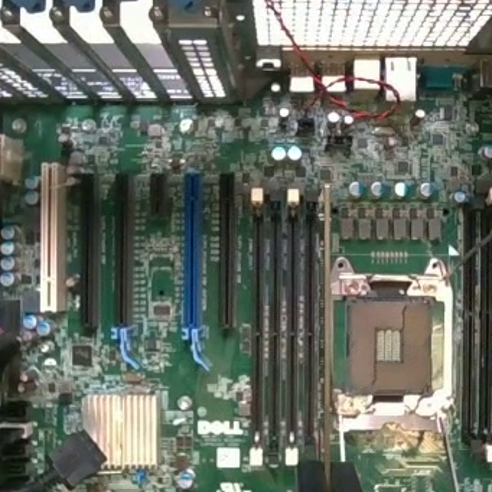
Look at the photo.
Query: 82 mm of clearance, enough for the processor chip at (390, 332)?
Result: yes
Query: How far from the camera would you say the processor chip at (390, 332) is?
Result: approx. 343 mm
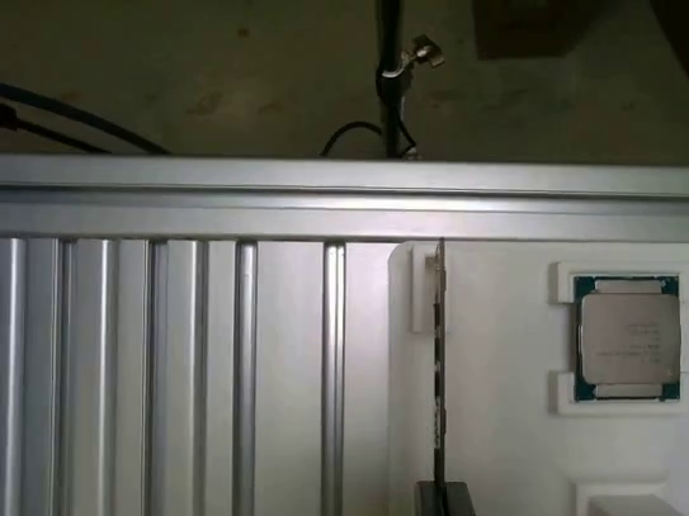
Query: How far from the camera would you say the processor chip at (629, 335) is?
Result: approx. 202 mm
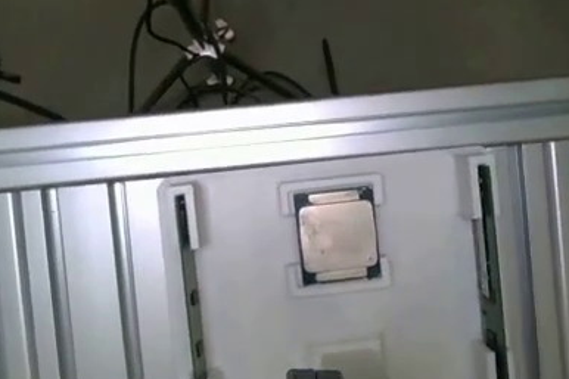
Query: How far from the camera would you say the processor chip is?
Result: approx. 317 mm
